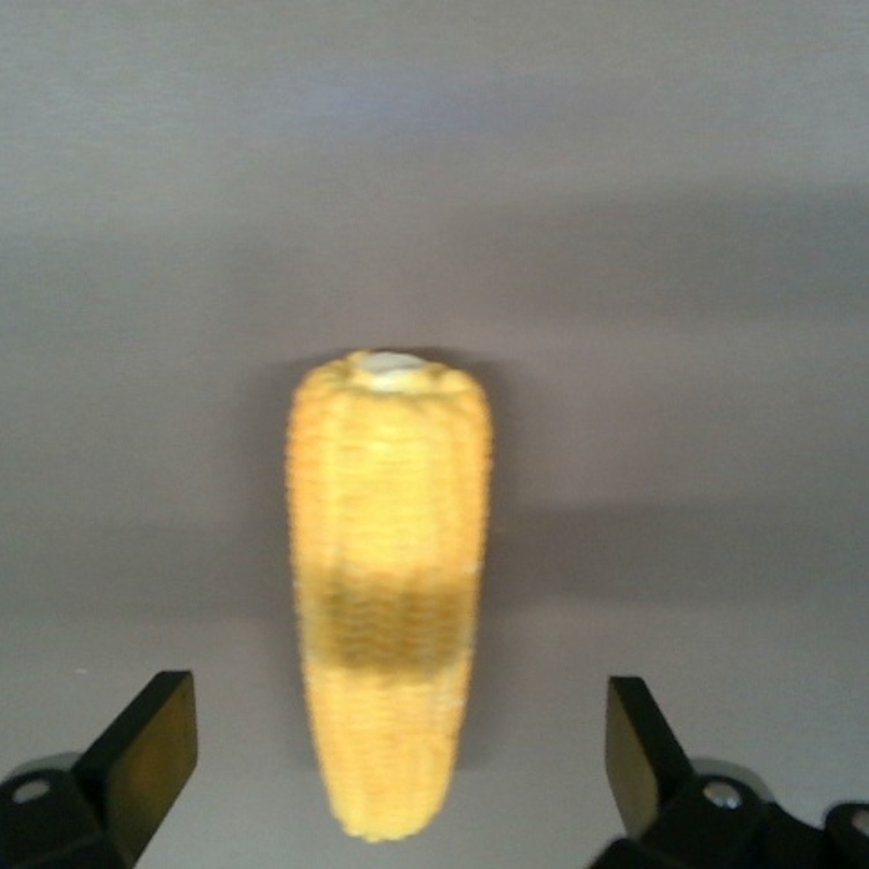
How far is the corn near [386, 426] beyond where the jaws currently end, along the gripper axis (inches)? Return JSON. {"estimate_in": 0.2}
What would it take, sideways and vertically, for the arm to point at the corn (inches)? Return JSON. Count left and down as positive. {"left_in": 0.2, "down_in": -2.4}
